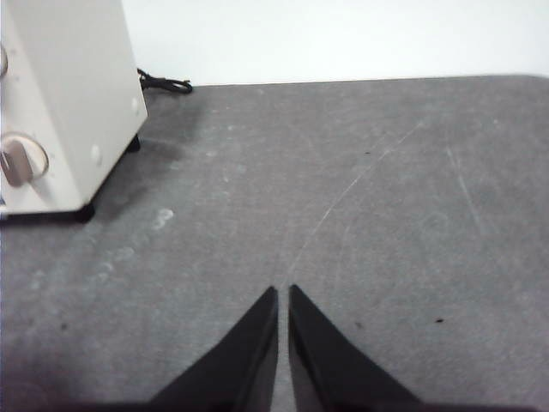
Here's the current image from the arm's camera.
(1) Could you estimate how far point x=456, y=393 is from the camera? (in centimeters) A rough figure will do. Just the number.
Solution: 21
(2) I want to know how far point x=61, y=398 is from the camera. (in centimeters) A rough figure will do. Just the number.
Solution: 22
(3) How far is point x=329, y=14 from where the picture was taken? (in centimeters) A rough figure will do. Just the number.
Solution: 63
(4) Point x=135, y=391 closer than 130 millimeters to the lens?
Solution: nope
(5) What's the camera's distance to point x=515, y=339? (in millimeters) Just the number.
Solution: 240
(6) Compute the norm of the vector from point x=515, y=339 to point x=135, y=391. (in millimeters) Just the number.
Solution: 229
